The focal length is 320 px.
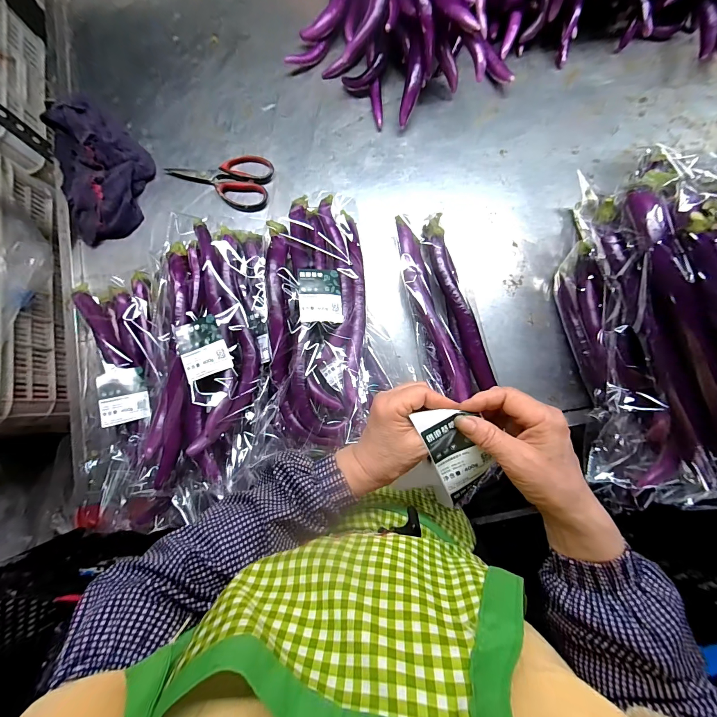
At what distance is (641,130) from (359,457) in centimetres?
72.8

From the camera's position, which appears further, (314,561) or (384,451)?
(384,451)

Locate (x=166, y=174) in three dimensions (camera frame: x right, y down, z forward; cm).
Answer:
(-34.7, -33.2, 58.5)

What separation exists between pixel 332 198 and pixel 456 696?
0.561 m

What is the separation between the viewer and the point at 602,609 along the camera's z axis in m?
0.267

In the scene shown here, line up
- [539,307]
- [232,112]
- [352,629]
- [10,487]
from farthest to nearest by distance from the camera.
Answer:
[10,487], [232,112], [539,307], [352,629]

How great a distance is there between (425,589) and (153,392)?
0.454 meters

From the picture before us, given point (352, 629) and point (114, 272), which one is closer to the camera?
point (352, 629)

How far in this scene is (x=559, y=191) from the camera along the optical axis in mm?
553

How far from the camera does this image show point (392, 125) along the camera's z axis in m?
0.577

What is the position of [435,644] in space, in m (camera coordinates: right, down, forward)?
(0.041, 0.153, 0.173)

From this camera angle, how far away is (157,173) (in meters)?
0.590

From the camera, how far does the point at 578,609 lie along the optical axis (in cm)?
27.8

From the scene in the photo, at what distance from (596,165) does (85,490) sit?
1.000m

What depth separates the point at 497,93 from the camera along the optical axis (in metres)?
0.575

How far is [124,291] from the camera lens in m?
0.542

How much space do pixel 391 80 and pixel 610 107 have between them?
384 millimetres

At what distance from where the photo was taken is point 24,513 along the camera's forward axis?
38.81 inches

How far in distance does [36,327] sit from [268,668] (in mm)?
937

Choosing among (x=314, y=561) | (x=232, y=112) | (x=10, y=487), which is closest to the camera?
(x=314, y=561)

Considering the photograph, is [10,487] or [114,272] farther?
[10,487]

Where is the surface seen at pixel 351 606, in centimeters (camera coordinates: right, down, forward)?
(-0.4, 14.8, 19.3)

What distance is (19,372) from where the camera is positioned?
688 mm
